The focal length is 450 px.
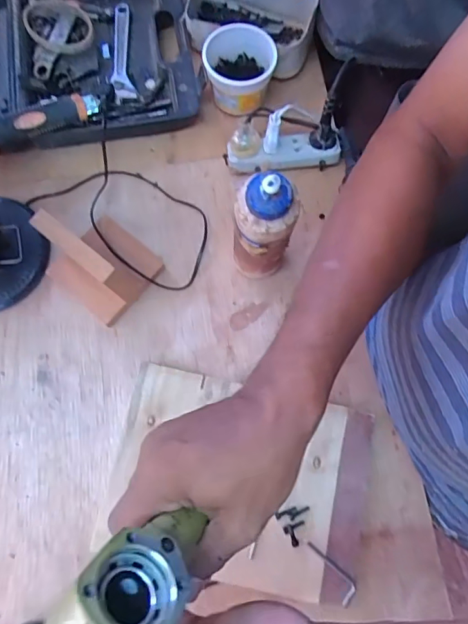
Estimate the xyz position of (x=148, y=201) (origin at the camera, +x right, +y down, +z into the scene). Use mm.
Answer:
(-112, -146, 594)

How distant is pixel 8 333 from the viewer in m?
0.559

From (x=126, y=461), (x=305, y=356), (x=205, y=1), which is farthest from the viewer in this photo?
(x=205, y=1)

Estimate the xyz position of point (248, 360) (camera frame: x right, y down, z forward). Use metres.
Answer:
(0.018, 0.060, 0.561)

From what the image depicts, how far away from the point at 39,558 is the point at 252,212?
431 millimetres

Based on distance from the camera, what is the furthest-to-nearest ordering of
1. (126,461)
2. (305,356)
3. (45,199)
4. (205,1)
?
(205,1) → (45,199) → (126,461) → (305,356)

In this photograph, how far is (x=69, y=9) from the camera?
2.140ft

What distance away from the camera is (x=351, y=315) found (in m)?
0.295

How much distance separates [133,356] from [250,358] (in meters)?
0.142

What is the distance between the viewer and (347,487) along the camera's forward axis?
1.707 ft

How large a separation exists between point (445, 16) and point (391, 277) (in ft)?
1.335

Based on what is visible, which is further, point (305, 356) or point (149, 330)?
point (149, 330)

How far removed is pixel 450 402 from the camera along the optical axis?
0.304m

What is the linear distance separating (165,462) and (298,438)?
76 millimetres

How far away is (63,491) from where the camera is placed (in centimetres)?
52.7

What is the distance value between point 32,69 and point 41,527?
590 mm

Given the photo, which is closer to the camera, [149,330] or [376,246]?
[376,246]

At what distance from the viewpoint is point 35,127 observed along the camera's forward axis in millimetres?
567

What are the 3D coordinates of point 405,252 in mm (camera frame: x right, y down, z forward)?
(119, -41, 311)

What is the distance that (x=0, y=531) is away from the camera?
1.686ft

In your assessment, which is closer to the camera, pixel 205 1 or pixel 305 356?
pixel 305 356

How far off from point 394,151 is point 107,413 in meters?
0.418

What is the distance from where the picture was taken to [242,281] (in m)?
0.573
